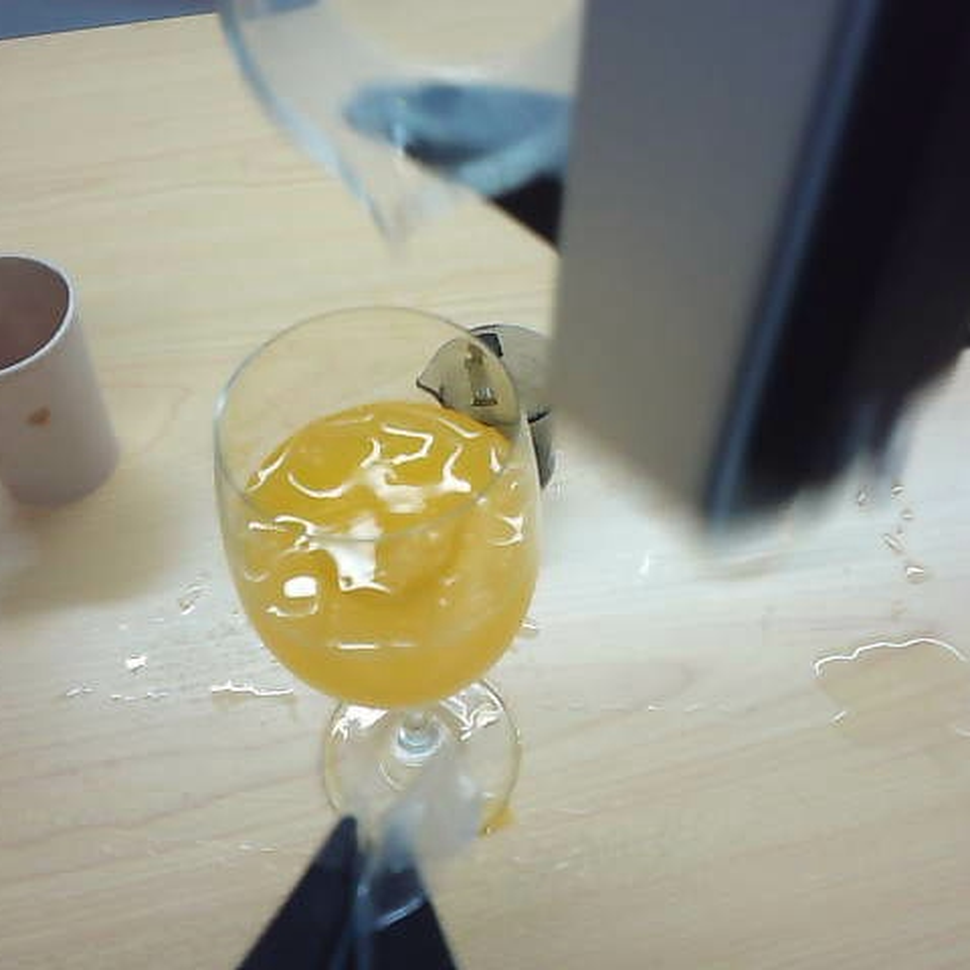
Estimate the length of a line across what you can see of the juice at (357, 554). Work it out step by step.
Physical size ~ 7.3 cm
Endpoints: (231, 554), (536, 554)
Apparent size = 536 - 231 = 305 px
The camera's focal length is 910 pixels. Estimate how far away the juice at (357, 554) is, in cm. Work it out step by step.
Depth = focal length * physical size / apparent size = 910 * 7.3 / 305 = 21.8 cm
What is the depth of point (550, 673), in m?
0.37
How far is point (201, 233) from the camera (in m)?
0.54
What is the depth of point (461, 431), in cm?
22.9
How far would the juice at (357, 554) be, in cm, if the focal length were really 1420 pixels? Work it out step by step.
Depth = focal length * physical size / apparent size = 1420 * 7.3 / 305 = 34.0 cm
